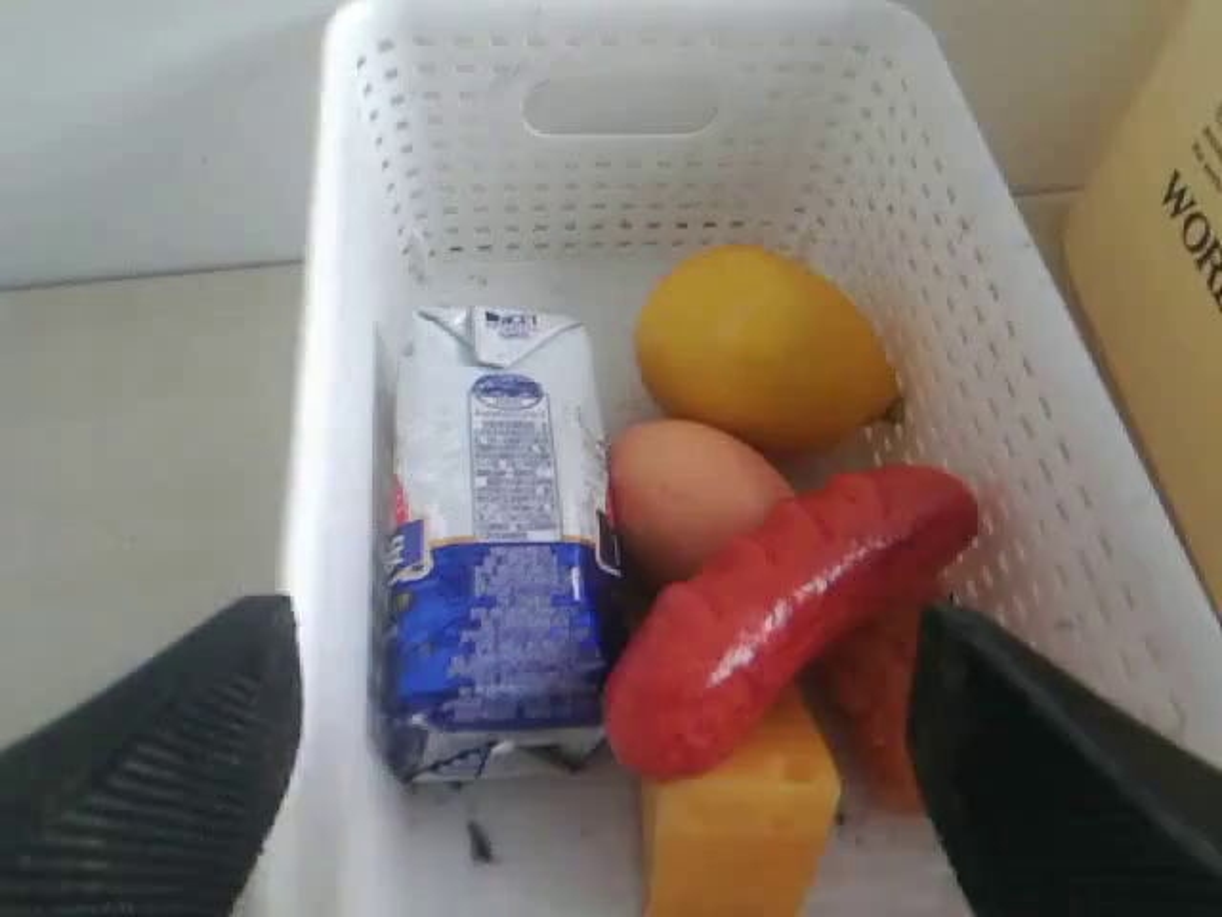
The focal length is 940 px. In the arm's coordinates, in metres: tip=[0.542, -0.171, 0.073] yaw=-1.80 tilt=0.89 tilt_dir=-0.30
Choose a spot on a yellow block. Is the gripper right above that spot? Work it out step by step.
Yellow block: at (739, 824)
Spot straight below the gripper: (573, 795)
Offset right in the picture ≈ 0.027 m
Offset up in the picture ≈ -0.010 m
Picture right, in the arm's axes = (cos(yaw), sin(yaw)) = (cos(-1.80), sin(-1.80)) = (-0.227, -0.974)
Picture up, in the arm's axes = (-sin(yaw), cos(yaw)) = (0.974, -0.227)
Move = offset right × picture right + offset up × picture up = 0.027 × (-0.227, -0.974) + (-0.010) × (0.974, -0.227) = (-0.016, -0.024) m
New position = tip + move = (0.542, -0.171) + (-0.016, -0.024) = (0.526, -0.195) m
Length of the move = √((-0.016)² + (-0.024)²) = 0.029 m
Lined up (within 0.02 m)? 0.029 ≥ 0.02, so no
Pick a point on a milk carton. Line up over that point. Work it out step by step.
Milk carton: at (497, 533)
Spot straight below the gripper: (573, 795)
Offset right in the picture ≈ -0.019 m
Offset up in the picture ≈ 0.043 m
Picture right, in the arm's axes = (cos(yaw), sin(yaw)) = (cos(-1.80), sin(-1.80)) = (-0.227, -0.974)
Picture up, in the arm's axes = (-sin(yaw), cos(yaw)) = (0.974, -0.227)
Move = offset right × picture right + offset up × picture up = -0.019 × (-0.227, -0.974) + 0.043 × (0.974, -0.227) = (0.046, 0.009) m
New position = tip + move = (0.542, -0.171) + (0.046, 0.009) = (0.588, -0.162) m
Length of the move = √(0.046² + 0.009²) = 0.047 m
Lined up already (within 0.02 m)? 0.047 ≥ 0.02, so no
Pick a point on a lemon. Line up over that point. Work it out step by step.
Lemon: at (758, 346)
Spot straight below the gripper: (573, 795)
Offset right in the picture ≈ 0.041 m
Offset up in the picture ≈ 0.097 m
Picture right, in the arm's axes = (cos(yaw), sin(yaw)) = (cos(-1.80), sin(-1.80)) = (-0.227, -0.974)
Picture up, in the arm's axes = (-sin(yaw), cos(yaw)) = (0.974, -0.227)
Move = offset right × picture right + offset up × picture up = 0.041 × (-0.227, -0.974) + 0.097 × (0.974, -0.227) = (0.085, -0.062) m
New position = tip + move = (0.542, -0.171) + (0.085, -0.062) = (0.627, -0.233) m
Length of the move = √(0.085² + (-0.062)²) = 0.105 m
Lined up already (within 0.02 m)? 0.105 ≥ 0.02, so no
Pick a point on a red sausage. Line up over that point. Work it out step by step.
Red sausage: at (791, 614)
Spot straight below the gripper: (573, 795)
Offset right in the picture ≈ 0.037 m
Offset up in the picture ≈ 0.024 m
Picture right, in the arm's axes = (cos(yaw), sin(yaw)) = (cos(-1.80), sin(-1.80)) = (-0.227, -0.974)
Picture up, in the arm's axes = (-sin(yaw), cos(yaw)) = (0.974, -0.227)
Move = offset right × picture right + offset up × picture up = 0.037 × (-0.227, -0.974) + 0.024 × (0.974, -0.227) = (0.015, -0.041) m
New position = tip + move = (0.542, -0.171) + (0.015, -0.041) = (0.557, -0.212) m
Length of the move = √(0.015² + (-0.041)²) = 0.044 m
Lined up already (within 0.02 m)? 0.044 ≥ 0.02, so no
